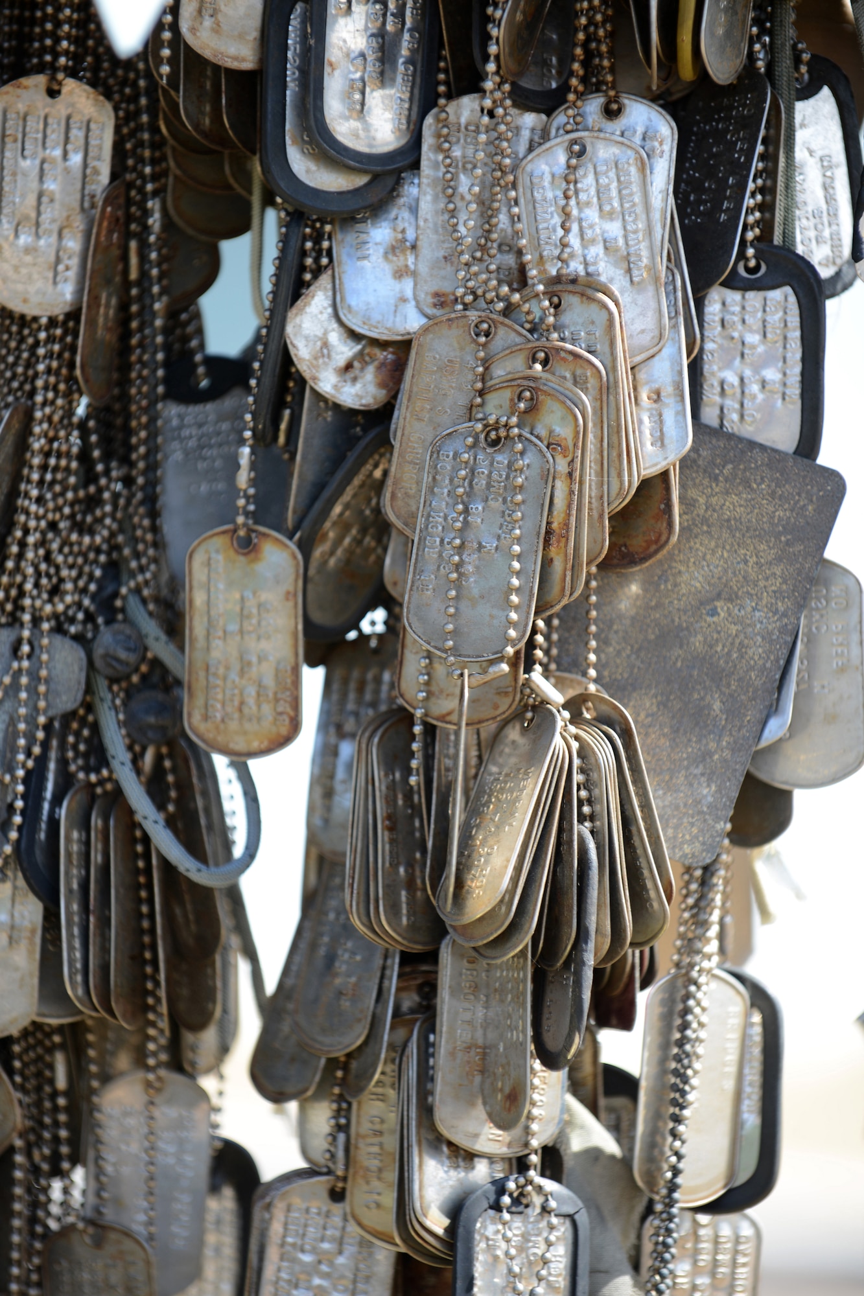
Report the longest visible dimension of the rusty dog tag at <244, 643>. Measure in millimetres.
52 mm.

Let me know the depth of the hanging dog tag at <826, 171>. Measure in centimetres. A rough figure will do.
43 cm.

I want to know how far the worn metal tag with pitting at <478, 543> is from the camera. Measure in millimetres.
377 mm.

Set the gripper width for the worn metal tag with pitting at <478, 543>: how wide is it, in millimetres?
25 mm.

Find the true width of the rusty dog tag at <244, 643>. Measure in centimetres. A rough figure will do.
3 cm.

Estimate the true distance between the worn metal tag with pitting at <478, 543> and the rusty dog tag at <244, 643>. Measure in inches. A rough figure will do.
3 in.

